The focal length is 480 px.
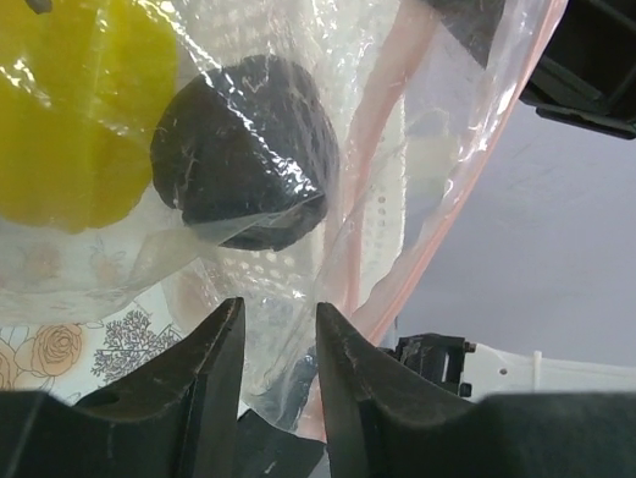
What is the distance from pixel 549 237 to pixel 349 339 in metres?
0.700

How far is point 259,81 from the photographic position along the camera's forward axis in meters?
0.110

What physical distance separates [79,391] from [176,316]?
0.076 metres

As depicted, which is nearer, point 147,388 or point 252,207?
point 147,388

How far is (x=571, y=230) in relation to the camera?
0.710 metres

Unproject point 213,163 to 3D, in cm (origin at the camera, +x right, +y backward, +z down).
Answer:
(-2.5, -11.2, -1.8)

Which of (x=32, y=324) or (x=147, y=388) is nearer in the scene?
(x=147, y=388)

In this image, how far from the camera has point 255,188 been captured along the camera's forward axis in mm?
112

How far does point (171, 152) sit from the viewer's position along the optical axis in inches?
4.42

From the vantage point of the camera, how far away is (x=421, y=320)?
823 millimetres

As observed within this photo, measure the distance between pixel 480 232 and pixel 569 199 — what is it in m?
0.128

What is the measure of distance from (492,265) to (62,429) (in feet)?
2.570

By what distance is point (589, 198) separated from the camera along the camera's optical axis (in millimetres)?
695

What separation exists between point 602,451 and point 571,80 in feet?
0.536

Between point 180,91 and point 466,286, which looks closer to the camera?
point 180,91

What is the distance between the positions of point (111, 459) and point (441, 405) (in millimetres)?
48

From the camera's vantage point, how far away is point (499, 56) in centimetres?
14.4

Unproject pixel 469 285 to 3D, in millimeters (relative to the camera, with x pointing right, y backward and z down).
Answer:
(241, -781, 75)

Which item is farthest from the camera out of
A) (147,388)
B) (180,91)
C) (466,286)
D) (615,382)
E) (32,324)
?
(466,286)

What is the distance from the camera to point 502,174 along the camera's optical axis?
729 millimetres

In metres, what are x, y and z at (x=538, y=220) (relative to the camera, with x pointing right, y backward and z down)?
(0.323, -0.723, -0.026)

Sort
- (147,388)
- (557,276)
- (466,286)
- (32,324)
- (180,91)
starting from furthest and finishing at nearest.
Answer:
1. (466,286)
2. (557,276)
3. (32,324)
4. (180,91)
5. (147,388)

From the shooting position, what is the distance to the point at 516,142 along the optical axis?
0.714 metres
